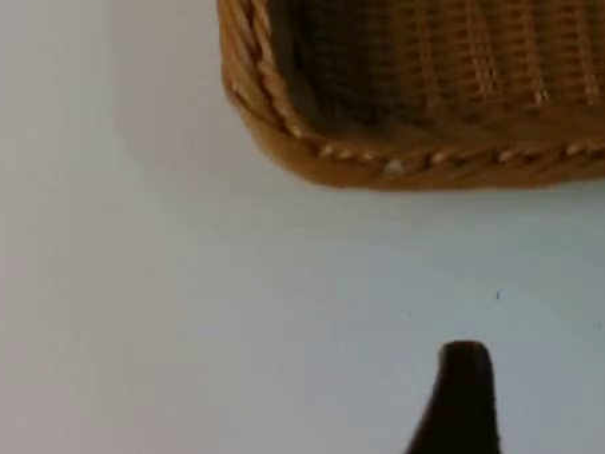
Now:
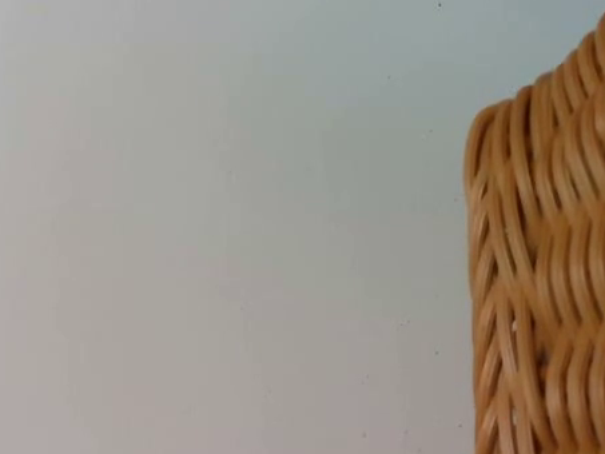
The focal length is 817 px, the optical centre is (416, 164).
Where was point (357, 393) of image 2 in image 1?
out of view
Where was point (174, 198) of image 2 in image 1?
out of view
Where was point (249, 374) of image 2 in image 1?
out of view
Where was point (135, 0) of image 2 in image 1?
out of view
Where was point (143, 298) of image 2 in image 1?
out of view
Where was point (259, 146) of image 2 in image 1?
out of view
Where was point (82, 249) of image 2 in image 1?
out of view
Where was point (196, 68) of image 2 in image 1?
out of view
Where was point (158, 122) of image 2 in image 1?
out of view
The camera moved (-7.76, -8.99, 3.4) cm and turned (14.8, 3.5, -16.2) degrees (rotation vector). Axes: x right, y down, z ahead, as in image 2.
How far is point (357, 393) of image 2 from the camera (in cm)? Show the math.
Same point in image 1: out of view, so can't triangulate
Depth by eye ≈ 28.1 cm
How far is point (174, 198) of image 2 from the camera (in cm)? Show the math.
Same point in image 1: out of view, so can't triangulate
Depth by eye ≈ 27.7 cm
